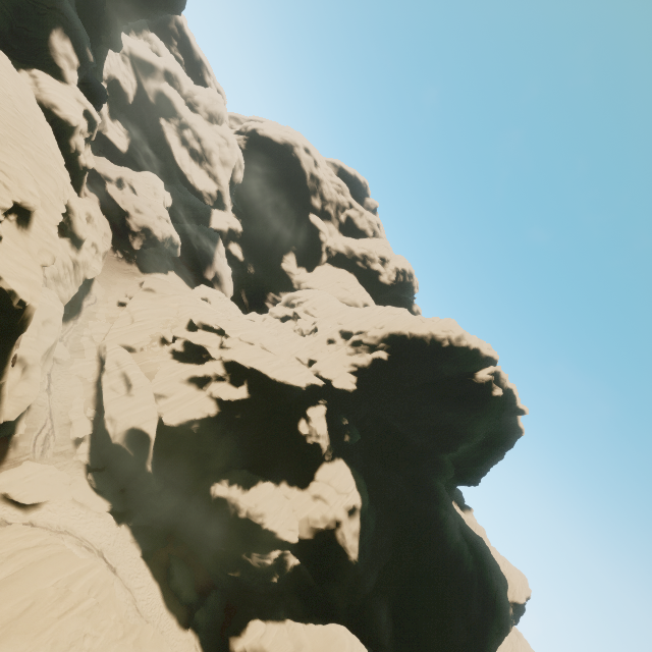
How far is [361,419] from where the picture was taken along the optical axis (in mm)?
44031

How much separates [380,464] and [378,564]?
1123 centimetres

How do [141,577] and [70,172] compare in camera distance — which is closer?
[141,577]

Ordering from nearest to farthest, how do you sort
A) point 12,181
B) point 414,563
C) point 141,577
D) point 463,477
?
point 12,181
point 141,577
point 414,563
point 463,477

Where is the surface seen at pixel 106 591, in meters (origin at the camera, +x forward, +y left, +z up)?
(18.45, 12.43, -15.02)

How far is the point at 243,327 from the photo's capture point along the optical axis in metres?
43.8

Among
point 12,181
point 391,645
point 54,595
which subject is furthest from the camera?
point 391,645

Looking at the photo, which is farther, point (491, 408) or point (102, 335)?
point (491, 408)

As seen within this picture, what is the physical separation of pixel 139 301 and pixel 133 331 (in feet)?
18.5

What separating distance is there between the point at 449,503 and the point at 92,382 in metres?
50.3

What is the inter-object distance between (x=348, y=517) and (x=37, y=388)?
30.8m

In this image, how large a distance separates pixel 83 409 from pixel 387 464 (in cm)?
3677

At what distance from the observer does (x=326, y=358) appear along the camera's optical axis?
4434 cm

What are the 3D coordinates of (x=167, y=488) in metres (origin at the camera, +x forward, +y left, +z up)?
(32.91, 15.99, -16.40)

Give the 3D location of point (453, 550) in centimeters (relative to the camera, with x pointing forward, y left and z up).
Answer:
(4488, -1760, -3092)

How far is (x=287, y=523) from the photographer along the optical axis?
3181cm

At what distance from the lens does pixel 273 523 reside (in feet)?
101

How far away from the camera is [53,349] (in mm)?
27531

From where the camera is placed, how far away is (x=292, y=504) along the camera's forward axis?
1316 inches

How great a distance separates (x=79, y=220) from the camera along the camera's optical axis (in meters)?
33.5

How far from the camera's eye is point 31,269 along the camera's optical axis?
21.1 metres

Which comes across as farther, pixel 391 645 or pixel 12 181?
pixel 391 645

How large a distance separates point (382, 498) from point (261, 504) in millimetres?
18084
